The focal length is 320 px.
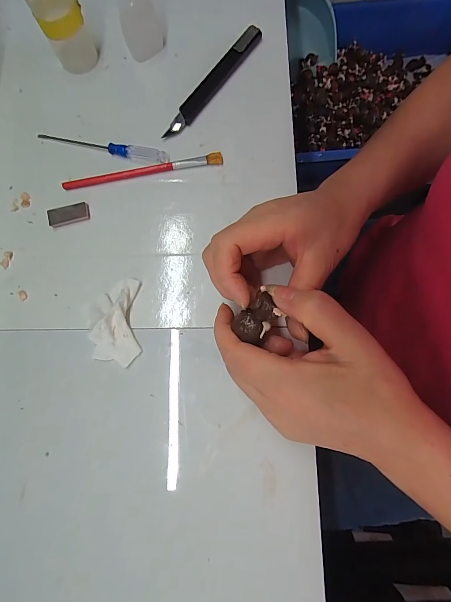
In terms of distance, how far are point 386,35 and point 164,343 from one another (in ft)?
2.92

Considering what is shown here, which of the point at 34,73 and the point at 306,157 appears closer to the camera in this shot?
the point at 34,73

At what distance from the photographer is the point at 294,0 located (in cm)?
65.1

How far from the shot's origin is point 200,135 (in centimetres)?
29.5

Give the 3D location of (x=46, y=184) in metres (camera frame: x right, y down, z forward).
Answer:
(-0.163, -0.105, 0.288)

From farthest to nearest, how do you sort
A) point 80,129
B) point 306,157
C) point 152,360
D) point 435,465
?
point 306,157, point 80,129, point 152,360, point 435,465

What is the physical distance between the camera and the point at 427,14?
687 millimetres

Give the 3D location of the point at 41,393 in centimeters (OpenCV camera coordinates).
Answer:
(-14.6, 7.3, 25.2)

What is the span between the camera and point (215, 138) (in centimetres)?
29.4

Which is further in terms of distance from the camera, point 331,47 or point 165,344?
point 331,47

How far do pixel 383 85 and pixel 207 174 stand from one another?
70.1 cm

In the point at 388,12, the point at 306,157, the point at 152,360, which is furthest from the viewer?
the point at 388,12

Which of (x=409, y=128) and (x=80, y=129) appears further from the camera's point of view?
(x=80, y=129)

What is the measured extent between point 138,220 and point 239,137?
12.1cm

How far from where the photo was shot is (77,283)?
0.27 metres

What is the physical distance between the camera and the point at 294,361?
186mm

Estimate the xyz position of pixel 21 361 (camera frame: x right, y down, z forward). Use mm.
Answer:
(-165, 49, 257)

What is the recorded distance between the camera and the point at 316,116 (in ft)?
2.25

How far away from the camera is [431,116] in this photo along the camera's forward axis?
275 mm

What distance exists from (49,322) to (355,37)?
886mm

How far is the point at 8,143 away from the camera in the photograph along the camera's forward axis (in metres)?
0.30

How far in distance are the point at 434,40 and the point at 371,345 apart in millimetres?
933

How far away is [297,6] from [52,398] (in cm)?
85.4
